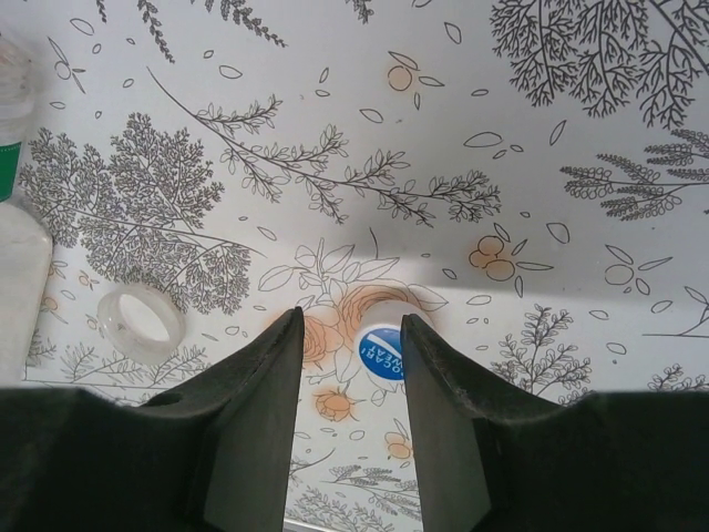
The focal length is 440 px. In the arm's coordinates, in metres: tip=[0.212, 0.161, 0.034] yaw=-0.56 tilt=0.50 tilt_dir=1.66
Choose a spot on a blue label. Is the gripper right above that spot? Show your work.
Blue label: at (380, 348)
Spot straight below the gripper: (372, 285)
Offset right in the picture ≈ 0.008 m
Offset up in the picture ≈ -0.016 m
Picture right, in the arm's axes = (cos(yaw), sin(yaw)) = (cos(-0.56), sin(-0.56)) = (0.847, -0.531)
Picture up, in the arm's axes = (-sin(yaw), cos(yaw)) = (0.531, 0.847)
Move = offset right × picture right + offset up × picture up = 0.008 × (0.847, -0.531) + (-0.016) × (0.531, 0.847) = (-0.002, -0.018) m
Goal = tip + move = (0.212, 0.161) + (-0.002, -0.018) = (0.210, 0.143) m
Length of the move = √((-0.002)² + (-0.018)²) = 0.018 m
Lined up (within 0.02 m)? 0.018 < 0.02, so yes
